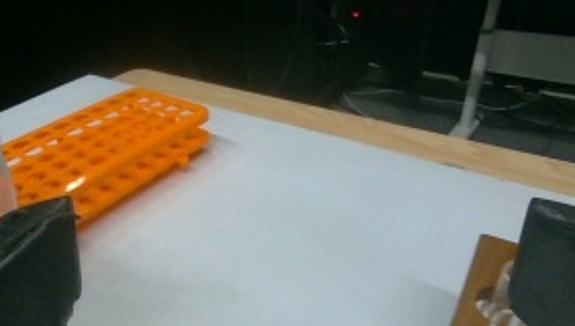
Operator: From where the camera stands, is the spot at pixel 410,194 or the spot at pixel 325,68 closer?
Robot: The spot at pixel 410,194.
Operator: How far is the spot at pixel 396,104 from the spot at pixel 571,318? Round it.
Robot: 201 centimetres.
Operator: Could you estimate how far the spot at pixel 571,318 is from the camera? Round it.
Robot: 8 centimetres.
